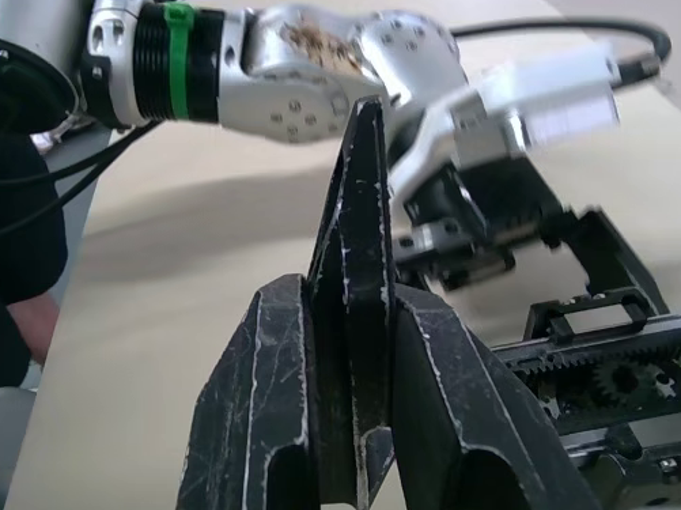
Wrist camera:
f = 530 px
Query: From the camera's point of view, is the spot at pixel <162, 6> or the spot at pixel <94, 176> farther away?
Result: The spot at pixel <94, 176>
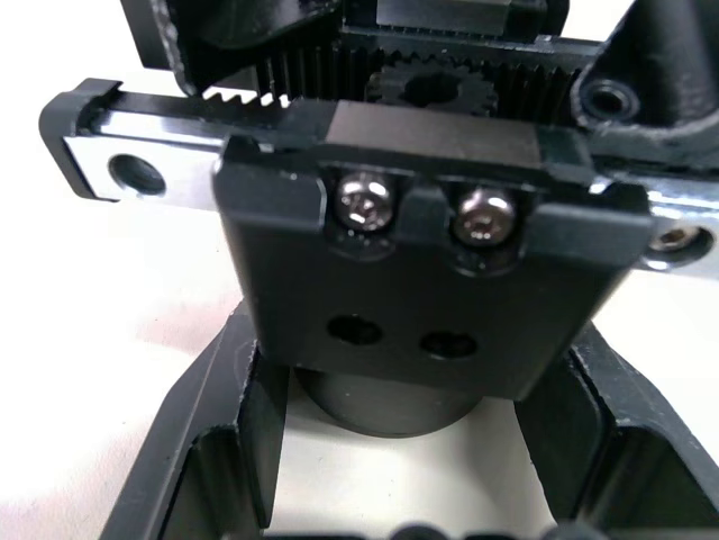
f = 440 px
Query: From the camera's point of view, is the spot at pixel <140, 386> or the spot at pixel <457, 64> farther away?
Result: The spot at pixel <140, 386>
